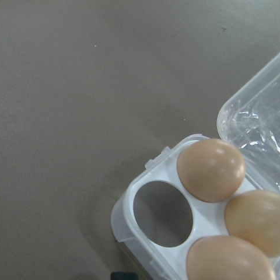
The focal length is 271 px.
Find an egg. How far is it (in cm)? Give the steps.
Location: (210, 169)
Edges: (194, 143), (230, 197)
Size in the image = √((230 − 194)² + (197 − 143)²) = 65 px
Real size ≈ 4.1 cm
Distance from the camera = focal length × real size / size in the image = 271 × 4.1 / 65 = 17.1 cm
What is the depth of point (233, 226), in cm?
17.1
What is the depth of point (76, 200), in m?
0.190
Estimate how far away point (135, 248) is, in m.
0.169
